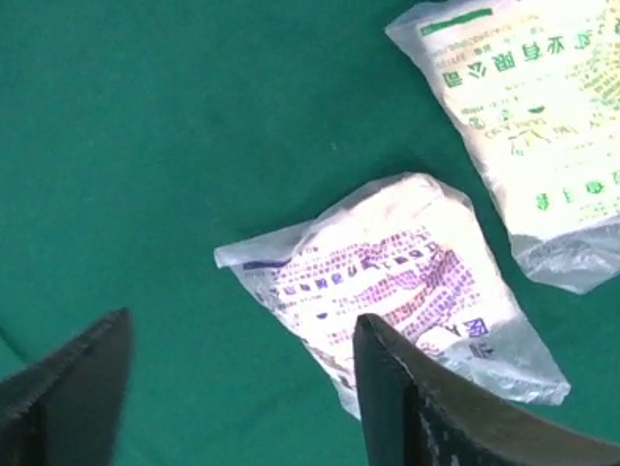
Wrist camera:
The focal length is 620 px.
The point at (304, 207) is at a depth of 23.5 centimetres.
The extra depth of the point at (222, 465) over the point at (441, 277) is 8.3 centimetres.
From where the picture was taken, the point at (583, 162) is about 20.3 centimetres away.
The camera depth at the point at (249, 107) is 21.9 centimetres.
The range from the camera to the point at (594, 400) is 26.2 centimetres.
Seen from the camera, the point at (542, 139) lies at a depth of 19.9 centimetres.
In the real scene, the point at (583, 162) and the point at (542, 139) are separated by 1.6 centimetres, point to point.
